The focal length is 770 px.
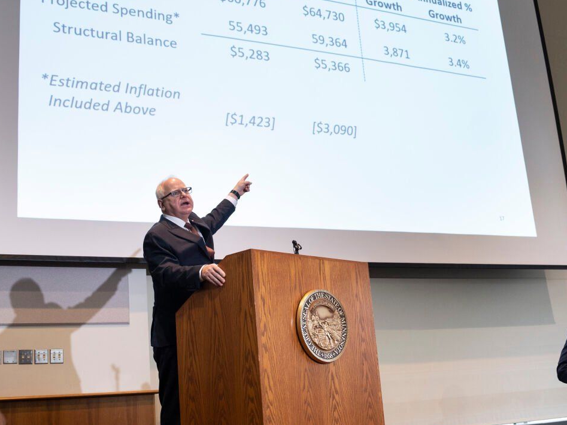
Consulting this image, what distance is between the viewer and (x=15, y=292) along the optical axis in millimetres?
4028

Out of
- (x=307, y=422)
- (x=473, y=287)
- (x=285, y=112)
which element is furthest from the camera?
(x=473, y=287)

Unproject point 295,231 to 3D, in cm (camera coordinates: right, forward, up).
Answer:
(7, 460, -12)

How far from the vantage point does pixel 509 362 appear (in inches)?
225

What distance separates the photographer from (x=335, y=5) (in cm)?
524

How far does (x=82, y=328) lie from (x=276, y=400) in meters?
1.97

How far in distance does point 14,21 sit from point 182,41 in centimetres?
97

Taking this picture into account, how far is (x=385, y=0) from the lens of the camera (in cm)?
551

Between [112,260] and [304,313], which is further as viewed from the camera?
[112,260]

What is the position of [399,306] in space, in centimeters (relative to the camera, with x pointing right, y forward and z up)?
(80, 533, -65)

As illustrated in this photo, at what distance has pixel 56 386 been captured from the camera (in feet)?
13.2

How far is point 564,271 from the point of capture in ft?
20.3

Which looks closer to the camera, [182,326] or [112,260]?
[182,326]

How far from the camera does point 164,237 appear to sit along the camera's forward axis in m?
3.08

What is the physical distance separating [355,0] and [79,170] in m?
2.38

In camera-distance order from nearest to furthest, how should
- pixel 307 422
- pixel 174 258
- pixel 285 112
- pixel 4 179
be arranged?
pixel 307 422
pixel 174 258
pixel 4 179
pixel 285 112

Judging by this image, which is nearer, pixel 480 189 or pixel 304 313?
pixel 304 313

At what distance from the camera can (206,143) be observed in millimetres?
4483

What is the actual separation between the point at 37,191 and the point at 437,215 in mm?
2651

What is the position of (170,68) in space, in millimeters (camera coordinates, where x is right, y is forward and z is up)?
(-667, 4500, 853)

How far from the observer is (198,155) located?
4432 mm

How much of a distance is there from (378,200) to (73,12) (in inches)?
87.3

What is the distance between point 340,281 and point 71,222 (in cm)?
180
